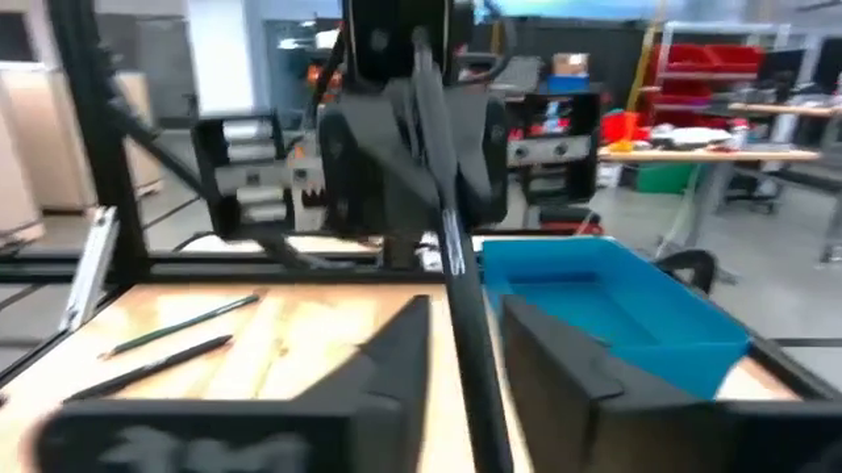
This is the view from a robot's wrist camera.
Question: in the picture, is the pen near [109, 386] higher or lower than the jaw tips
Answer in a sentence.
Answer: In the picture, the pen near [109, 386] appears lower than the jaw tips.

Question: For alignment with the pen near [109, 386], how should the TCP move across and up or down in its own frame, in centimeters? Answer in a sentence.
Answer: The gripper should go 28.6cm to the left and 19.6cm down.

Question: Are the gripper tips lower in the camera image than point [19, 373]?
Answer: No.

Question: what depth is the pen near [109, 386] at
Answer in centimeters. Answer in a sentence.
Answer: It's 36.9cm away.

